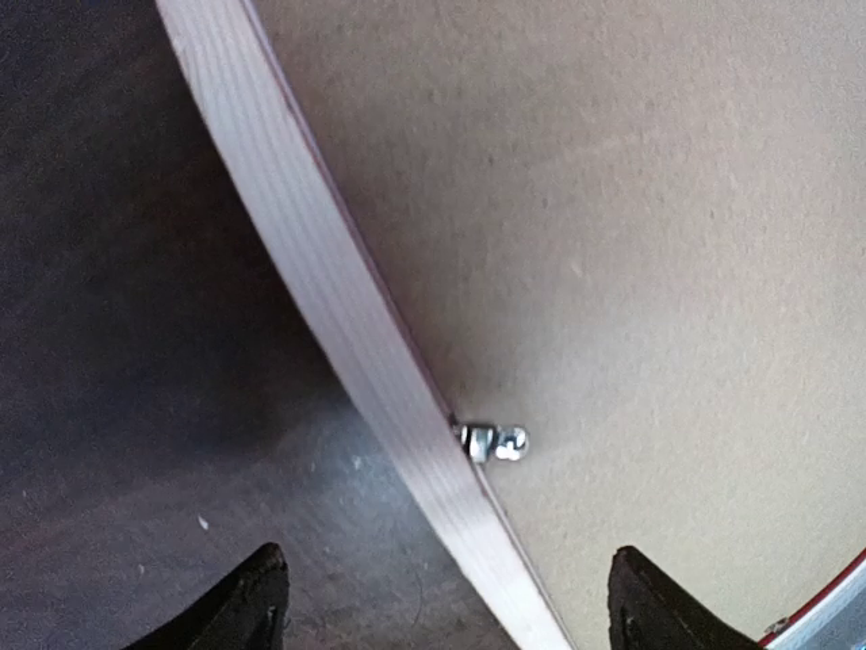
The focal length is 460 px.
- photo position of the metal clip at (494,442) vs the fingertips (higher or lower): Higher.
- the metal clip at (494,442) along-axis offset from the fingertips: 0.03 metres.
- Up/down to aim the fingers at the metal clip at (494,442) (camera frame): Up.
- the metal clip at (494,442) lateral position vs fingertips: 0.01 metres right.
